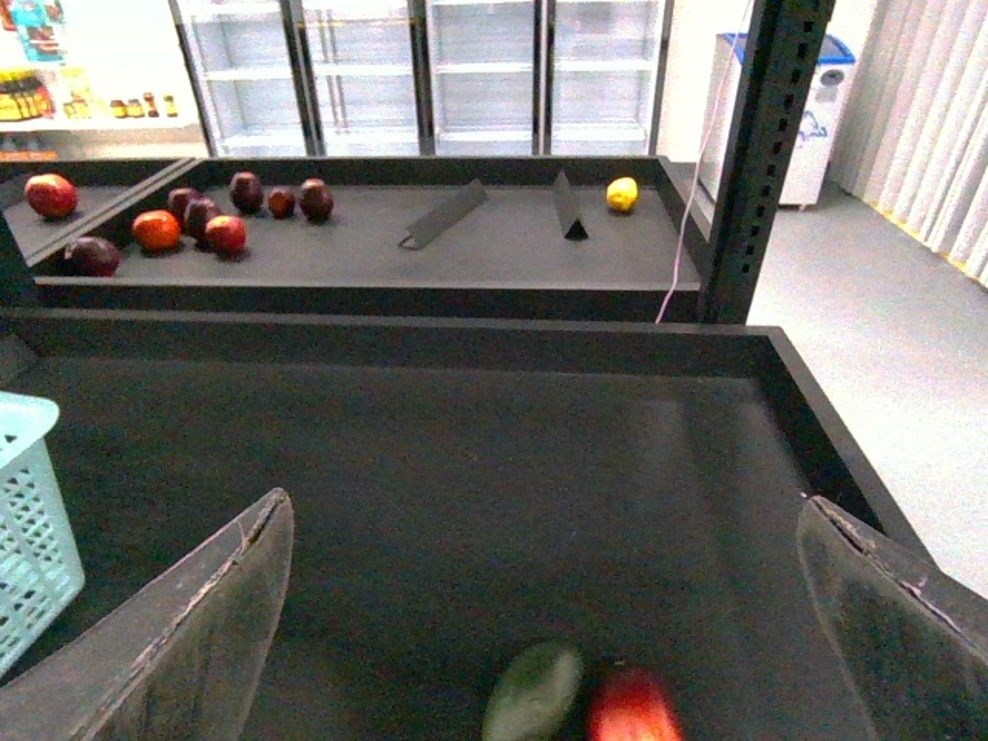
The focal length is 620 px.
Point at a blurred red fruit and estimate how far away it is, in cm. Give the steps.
Position in the image: (632, 709)
Endpoints: (592, 704), (670, 704)
Span in the image = 670 - 592 = 78 px
Real span ≈ 5.5 cm
Depth = focal length * real span / span in the image = 620 * 5.5 / 78 = 43.7 cm
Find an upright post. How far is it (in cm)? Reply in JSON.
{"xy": [764, 155], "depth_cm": 70.8}
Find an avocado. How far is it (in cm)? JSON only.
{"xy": [533, 697], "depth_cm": 43.7}
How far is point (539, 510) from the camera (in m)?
0.65
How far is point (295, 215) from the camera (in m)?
1.40
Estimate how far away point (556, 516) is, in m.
0.64
